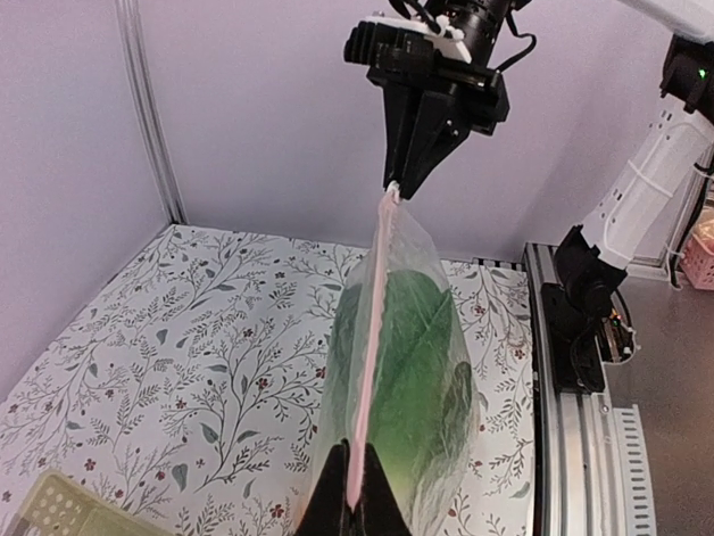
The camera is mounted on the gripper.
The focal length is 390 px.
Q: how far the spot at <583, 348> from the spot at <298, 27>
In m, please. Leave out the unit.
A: 0.621
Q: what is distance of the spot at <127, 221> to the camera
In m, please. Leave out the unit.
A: 0.670
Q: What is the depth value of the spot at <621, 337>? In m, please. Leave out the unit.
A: 0.458
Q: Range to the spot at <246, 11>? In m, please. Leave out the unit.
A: 0.519
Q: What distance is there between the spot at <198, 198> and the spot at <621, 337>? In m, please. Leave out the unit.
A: 0.818
